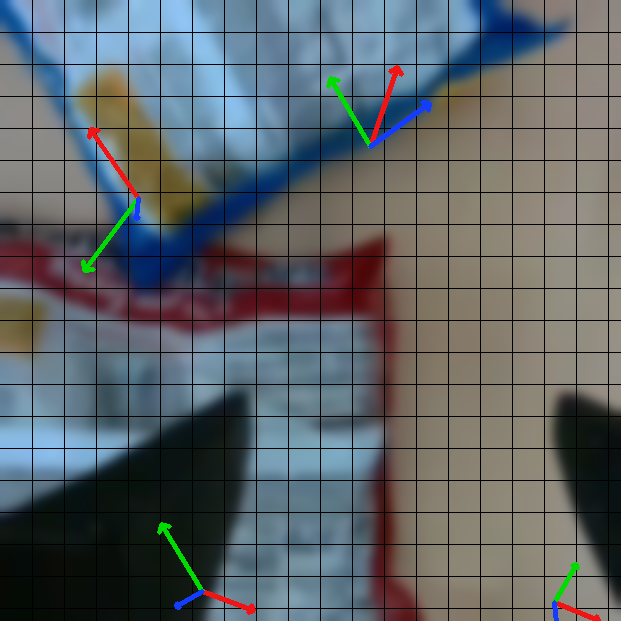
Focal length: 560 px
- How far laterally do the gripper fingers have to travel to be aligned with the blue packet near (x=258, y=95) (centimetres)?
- 2.9 cm to the left
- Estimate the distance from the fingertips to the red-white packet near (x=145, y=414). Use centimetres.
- About 7.6 cm
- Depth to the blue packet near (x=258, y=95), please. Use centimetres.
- About 11.8 cm
